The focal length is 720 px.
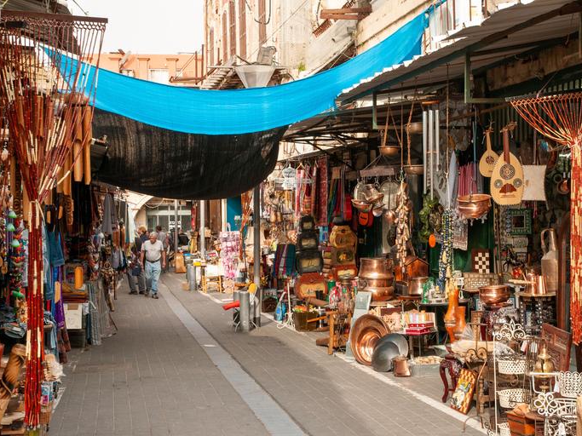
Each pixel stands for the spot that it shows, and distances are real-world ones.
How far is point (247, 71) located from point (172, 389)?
10.4m

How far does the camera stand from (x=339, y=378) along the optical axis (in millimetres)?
8812

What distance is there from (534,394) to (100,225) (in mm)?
9640

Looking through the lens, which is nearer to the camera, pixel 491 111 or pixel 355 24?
pixel 491 111

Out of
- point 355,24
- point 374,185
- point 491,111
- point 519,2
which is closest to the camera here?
point 519,2

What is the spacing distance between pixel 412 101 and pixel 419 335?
2.95 metres

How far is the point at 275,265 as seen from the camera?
15171mm

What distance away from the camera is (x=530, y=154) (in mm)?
7783

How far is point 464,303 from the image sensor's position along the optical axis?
9355mm

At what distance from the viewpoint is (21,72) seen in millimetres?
5330

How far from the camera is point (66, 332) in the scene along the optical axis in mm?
10664

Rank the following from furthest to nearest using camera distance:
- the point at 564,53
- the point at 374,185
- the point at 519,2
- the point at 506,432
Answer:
the point at 374,185 > the point at 564,53 > the point at 506,432 > the point at 519,2

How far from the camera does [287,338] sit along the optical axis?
40.0ft

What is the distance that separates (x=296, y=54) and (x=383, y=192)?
31.1 ft

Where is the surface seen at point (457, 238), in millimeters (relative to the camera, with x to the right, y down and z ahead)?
(2286, 275, 9824)

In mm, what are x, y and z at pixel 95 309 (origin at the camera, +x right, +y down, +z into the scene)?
(-3116, 1457, 11450)

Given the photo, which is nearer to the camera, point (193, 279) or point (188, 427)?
point (188, 427)

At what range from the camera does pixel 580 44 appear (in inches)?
211

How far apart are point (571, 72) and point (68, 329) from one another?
8129mm

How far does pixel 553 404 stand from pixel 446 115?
484cm

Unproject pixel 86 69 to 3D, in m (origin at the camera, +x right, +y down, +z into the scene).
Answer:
(-1.52, -1.10, 5.34)

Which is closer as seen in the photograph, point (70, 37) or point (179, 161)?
point (70, 37)

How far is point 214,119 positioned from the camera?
9251 mm
